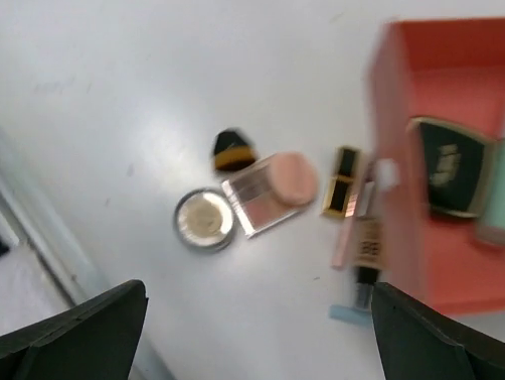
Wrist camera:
Moving the blue stick at (349, 310) only sideways to close the gap with the black compact at (455, 166), does it go left or right?
Answer:
right
With left and right reversed by mistake, which of the lipsticks at (344, 181) or the round compact at (205, 220) would be picked as 'the one on the left'?
Answer:
the lipsticks
In the camera image, with column numbers increasing rightward, does the round compact at (205, 220) have a larger or smaller column number than the gripper?
Answer:
smaller
Of the two upright gridlines in a rule-of-thirds overlay, which one, right or left, is more distant from the drawer at (445, 267)?
Answer:
left
